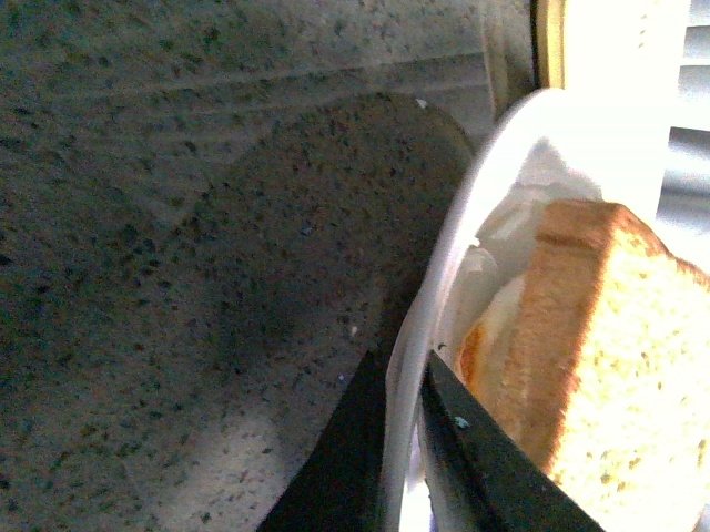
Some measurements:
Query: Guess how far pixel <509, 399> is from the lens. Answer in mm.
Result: approx. 111 mm
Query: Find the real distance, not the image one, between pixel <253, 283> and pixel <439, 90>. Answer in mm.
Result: approx. 80 mm
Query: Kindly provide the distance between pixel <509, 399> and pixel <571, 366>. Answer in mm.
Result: approx. 17 mm
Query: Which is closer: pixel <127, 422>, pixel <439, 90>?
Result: pixel <127, 422>
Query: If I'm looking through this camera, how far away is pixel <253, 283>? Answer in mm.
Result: approx. 94 mm
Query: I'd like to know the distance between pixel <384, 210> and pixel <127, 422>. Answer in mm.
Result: approx. 78 mm
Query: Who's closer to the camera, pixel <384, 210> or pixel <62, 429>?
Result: pixel <62, 429>
